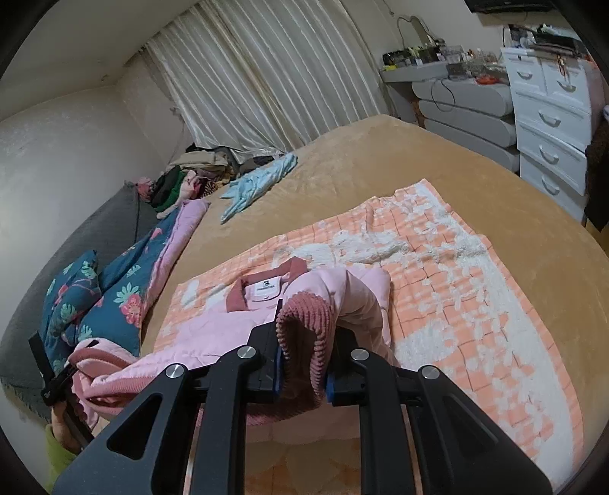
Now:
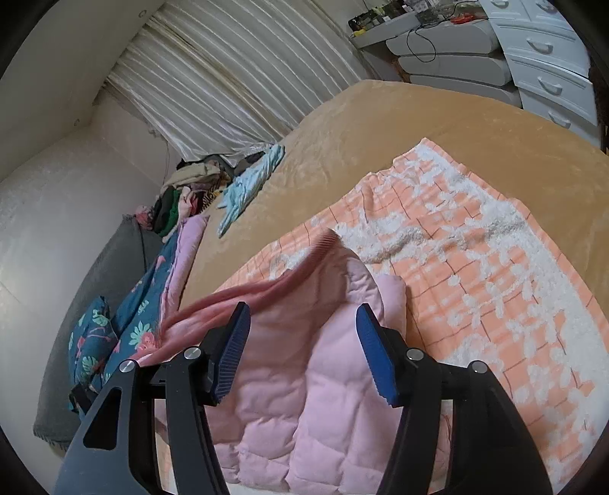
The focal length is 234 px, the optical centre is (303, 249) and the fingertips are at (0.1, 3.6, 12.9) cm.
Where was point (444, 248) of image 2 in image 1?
[423, 259]
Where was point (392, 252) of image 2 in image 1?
[383, 257]
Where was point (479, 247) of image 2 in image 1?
[449, 263]
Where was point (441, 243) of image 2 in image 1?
[421, 255]
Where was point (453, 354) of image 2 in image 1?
[421, 329]
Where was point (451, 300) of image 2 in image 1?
[423, 295]
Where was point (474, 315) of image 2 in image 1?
[438, 306]
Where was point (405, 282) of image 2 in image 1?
[390, 278]
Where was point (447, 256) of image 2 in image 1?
[424, 264]
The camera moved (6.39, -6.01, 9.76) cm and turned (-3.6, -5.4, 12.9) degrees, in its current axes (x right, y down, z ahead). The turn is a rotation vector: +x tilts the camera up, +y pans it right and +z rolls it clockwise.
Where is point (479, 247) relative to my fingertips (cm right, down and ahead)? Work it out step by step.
In image 1: (449, 263)
Lens distortion: too large to triangulate
Depth by eye ≈ 25.1 cm
Right of the camera ≈ 23.9 cm
Down from the camera ≈ -0.3 cm
Offset = (right, down, depth) - fingertips = (23.9, -0.3, 25.1) - (0.1, 3.6, 12.9) = (23.8, -3.9, 12.2) cm
Between the fingers? no
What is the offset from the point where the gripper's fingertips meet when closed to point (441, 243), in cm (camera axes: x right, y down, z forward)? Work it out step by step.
In image 1: (421, 255)
Lens distortion: too large to triangulate
Depth by eye ≈ 28.9 cm
Right of the camera ≈ 19.5 cm
Down from the camera ≈ -0.8 cm
Offset = (right, down, depth) - fingertips = (19.5, -0.8, 28.9) - (0.1, 3.6, 12.9) = (19.4, -4.4, 16.0) cm
Between the fingers? no
